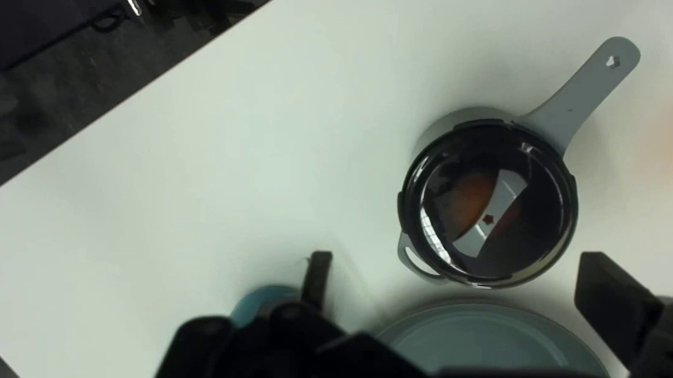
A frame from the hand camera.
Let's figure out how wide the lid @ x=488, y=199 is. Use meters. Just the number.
0.117
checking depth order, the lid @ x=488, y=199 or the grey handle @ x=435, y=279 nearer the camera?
lid
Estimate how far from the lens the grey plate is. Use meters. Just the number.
0.440
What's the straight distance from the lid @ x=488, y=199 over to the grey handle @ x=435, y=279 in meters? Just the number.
0.083
